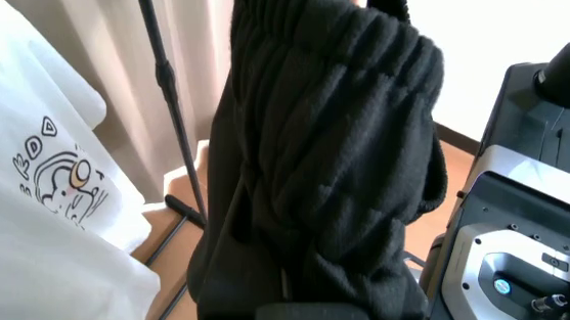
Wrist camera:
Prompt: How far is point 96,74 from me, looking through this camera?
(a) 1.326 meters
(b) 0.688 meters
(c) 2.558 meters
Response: b

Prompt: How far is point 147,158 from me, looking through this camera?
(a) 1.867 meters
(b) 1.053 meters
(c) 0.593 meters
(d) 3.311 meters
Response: b

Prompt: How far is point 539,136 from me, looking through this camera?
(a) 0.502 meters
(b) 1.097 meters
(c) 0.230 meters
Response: a

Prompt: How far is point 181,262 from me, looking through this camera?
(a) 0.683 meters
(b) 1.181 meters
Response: b

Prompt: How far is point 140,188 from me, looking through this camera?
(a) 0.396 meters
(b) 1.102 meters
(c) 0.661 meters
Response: b

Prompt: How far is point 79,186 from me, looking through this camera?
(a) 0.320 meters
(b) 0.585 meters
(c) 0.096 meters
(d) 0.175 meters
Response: b

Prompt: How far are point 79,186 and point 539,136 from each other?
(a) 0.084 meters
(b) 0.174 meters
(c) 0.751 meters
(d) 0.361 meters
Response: c

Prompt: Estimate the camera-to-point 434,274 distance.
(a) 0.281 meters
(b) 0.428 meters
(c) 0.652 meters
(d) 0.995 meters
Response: b

